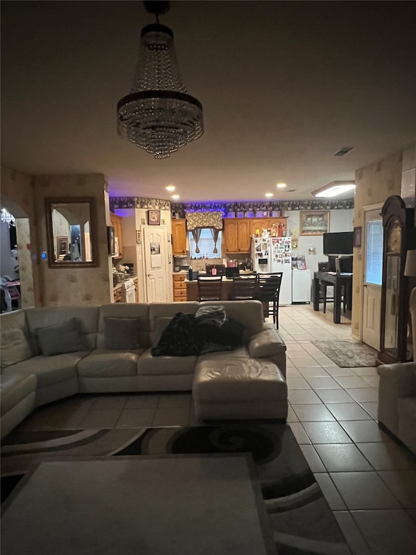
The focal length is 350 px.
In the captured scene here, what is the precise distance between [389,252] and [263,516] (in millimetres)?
3220

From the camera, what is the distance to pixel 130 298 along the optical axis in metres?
6.80

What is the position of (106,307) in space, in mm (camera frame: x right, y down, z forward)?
(-1157, 340, 3939)

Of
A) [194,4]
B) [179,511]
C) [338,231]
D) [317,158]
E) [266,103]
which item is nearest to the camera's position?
[194,4]

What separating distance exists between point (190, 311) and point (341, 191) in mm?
4572

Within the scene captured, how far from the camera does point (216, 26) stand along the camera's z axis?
5.75 ft

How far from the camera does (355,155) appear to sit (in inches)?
168

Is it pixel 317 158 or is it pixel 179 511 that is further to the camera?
pixel 317 158

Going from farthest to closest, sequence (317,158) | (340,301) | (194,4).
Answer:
(340,301)
(317,158)
(194,4)

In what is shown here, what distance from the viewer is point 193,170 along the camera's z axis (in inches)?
194

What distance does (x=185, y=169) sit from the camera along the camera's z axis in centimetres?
485

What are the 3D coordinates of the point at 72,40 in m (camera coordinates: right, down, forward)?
(-0.73, -1.27, 1.86)

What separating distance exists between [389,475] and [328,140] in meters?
3.06

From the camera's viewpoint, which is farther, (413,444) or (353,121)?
(353,121)

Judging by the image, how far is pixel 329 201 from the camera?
8.57 m

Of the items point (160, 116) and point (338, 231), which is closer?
point (160, 116)

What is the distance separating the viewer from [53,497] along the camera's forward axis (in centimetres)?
206

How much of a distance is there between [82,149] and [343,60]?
9.22ft

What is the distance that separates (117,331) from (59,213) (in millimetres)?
2511

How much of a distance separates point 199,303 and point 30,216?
2.99 metres

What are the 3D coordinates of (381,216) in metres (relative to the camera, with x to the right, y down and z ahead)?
(2.13, -0.75, 4.25)

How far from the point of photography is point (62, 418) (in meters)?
3.07

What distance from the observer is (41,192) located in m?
5.18
